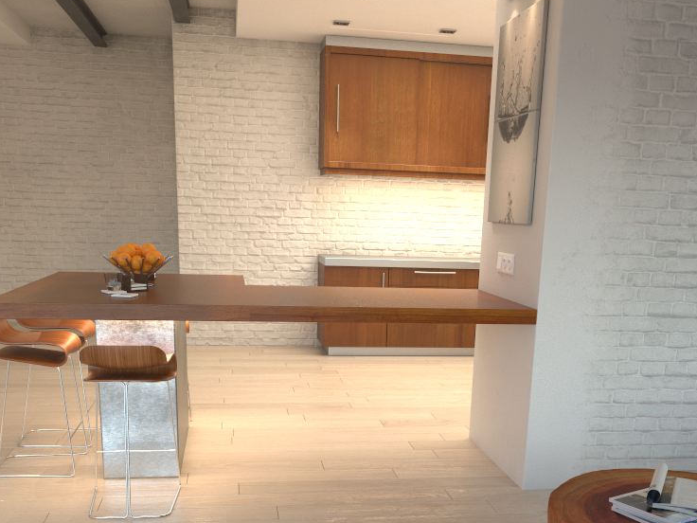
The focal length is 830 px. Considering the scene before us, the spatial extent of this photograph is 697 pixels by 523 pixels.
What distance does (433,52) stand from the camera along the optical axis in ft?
26.0

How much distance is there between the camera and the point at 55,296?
394 centimetres

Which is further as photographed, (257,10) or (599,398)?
(257,10)

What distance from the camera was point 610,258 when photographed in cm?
402

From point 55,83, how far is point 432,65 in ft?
13.4

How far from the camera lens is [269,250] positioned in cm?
825

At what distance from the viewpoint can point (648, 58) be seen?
398 cm

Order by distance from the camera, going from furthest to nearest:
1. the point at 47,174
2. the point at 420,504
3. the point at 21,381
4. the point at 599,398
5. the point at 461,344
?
the point at 47,174
the point at 461,344
the point at 21,381
the point at 599,398
the point at 420,504

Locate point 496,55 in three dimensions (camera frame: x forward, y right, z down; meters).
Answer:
(4.82, 0.82, -1.10)

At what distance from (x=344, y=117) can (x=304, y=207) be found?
953mm

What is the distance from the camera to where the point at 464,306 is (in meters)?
4.03

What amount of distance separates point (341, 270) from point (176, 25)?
260 centimetres

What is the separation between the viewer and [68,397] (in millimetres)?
5859

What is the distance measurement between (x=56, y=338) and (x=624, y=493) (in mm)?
2955

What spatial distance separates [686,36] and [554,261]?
1.15 m

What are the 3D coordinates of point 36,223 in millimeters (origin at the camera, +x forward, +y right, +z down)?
(9440, -3393, -382)

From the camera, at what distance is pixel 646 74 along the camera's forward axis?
3.98 metres

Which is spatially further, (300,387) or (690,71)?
(300,387)

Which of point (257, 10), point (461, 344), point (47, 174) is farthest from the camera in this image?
point (47, 174)

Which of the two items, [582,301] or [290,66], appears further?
[290,66]

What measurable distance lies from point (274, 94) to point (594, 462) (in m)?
5.18

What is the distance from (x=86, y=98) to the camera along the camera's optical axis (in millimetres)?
9446

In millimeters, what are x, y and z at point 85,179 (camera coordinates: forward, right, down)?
(9491, -2848, -847)
